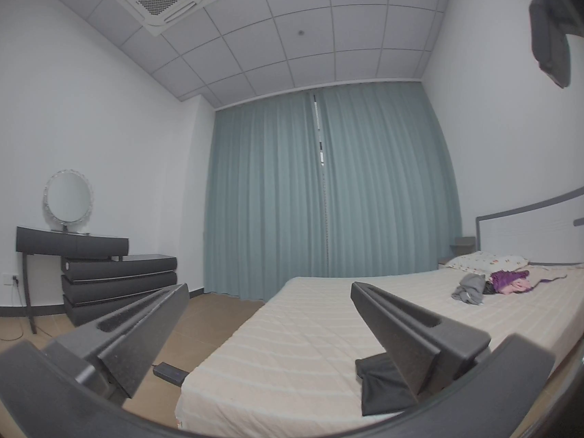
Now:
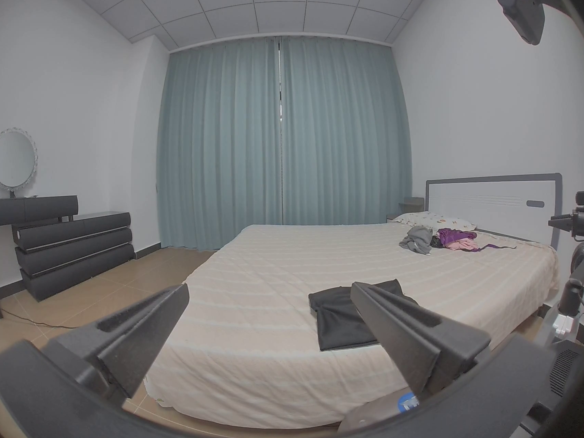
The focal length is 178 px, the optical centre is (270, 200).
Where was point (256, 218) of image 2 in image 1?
[300, 268]
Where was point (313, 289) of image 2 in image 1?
[360, 354]
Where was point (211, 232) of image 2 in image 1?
[255, 281]
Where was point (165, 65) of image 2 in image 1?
[212, 121]
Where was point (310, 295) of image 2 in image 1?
[357, 361]
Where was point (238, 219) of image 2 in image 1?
[282, 270]
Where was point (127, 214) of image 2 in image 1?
[174, 259]
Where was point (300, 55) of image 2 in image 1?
[336, 104]
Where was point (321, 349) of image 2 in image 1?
[363, 414]
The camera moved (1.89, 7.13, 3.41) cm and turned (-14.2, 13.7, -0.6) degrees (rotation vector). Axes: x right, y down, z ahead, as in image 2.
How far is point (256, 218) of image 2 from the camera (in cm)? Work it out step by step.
In image 1: (300, 268)
Lens distortion: small
Corrected for the turn = (300, 268) rotated by (14.2, -13.7, 0.6) degrees = (256, 220)
Disparity in y = 220 - 218 = 2 px, too small to triangulate
Estimated depth ≈ 204.4 cm
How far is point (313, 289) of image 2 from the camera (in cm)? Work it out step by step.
In image 1: (360, 354)
Lens distortion: too large to triangulate
Estimated depth ≈ 54.6 cm
